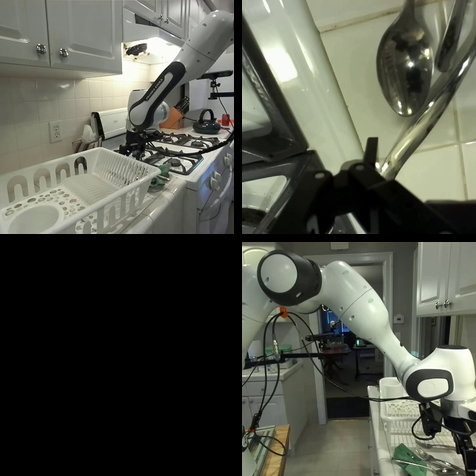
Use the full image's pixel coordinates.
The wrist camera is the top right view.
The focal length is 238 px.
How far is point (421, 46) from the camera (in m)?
0.142
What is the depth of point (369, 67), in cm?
16.6
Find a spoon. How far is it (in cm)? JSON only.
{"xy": [405, 71], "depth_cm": 14.3}
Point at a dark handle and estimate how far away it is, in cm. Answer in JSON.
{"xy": [450, 39], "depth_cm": 15.5}
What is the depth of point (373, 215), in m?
0.099
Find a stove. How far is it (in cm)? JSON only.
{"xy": [323, 117], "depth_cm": 19.0}
